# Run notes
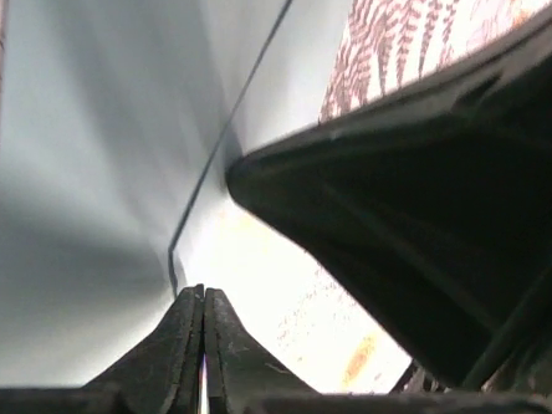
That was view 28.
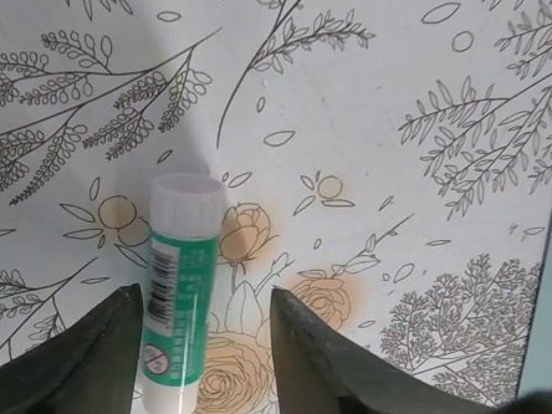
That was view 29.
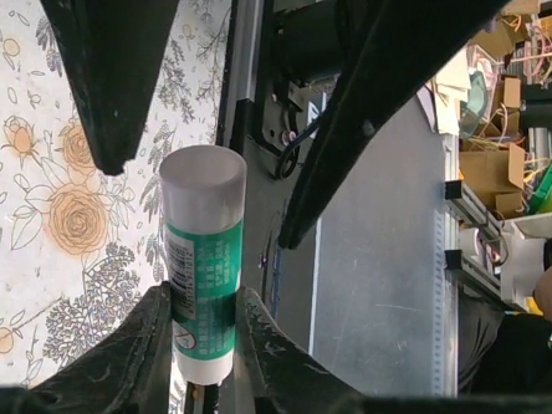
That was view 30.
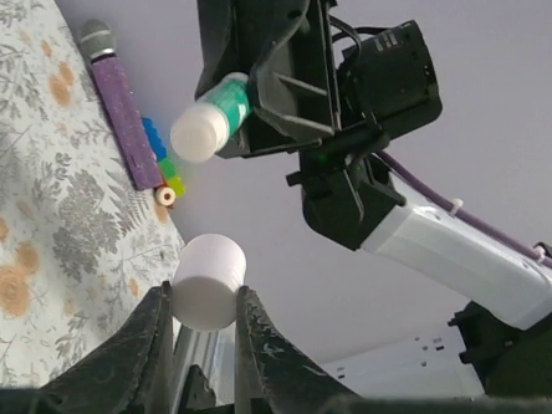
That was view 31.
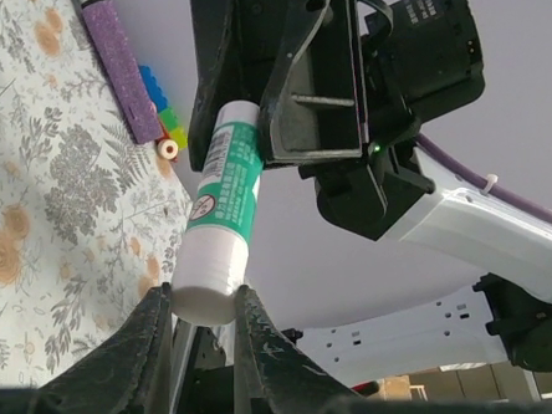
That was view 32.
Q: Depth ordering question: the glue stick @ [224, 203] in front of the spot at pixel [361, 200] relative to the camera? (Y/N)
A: Y
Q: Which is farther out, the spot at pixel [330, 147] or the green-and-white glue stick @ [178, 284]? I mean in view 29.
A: the spot at pixel [330, 147]
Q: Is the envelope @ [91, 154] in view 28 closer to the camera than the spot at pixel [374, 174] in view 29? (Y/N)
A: Y
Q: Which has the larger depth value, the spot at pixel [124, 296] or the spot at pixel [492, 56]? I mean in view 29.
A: the spot at pixel [492, 56]
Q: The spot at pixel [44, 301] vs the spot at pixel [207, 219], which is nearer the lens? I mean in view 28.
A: the spot at pixel [44, 301]
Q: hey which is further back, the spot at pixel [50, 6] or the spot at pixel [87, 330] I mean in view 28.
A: the spot at pixel [87, 330]
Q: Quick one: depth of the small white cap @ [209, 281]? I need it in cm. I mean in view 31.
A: 13.7 centimetres
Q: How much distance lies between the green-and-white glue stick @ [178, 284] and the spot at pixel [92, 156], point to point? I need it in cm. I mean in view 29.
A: 4.2 centimetres
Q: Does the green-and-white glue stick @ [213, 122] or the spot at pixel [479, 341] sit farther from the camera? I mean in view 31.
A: the spot at pixel [479, 341]
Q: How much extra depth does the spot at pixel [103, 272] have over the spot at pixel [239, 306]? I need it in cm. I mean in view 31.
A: 45.8 centimetres
